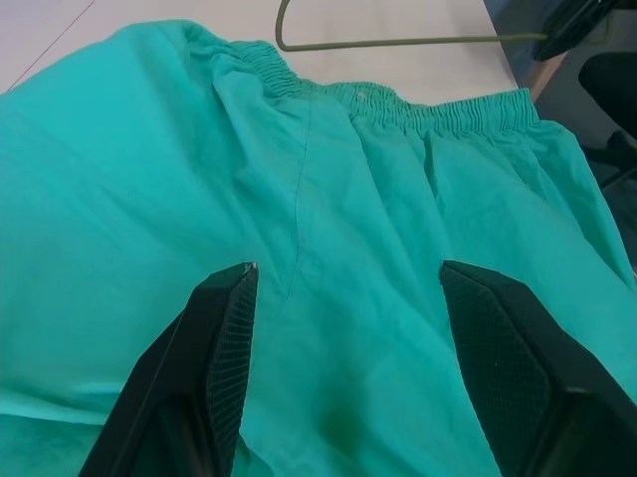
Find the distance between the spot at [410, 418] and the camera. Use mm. 146 mm
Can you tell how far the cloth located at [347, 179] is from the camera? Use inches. 7.6 in
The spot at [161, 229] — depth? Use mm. 186 mm
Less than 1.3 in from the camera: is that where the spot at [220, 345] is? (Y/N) N
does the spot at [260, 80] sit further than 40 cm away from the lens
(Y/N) N
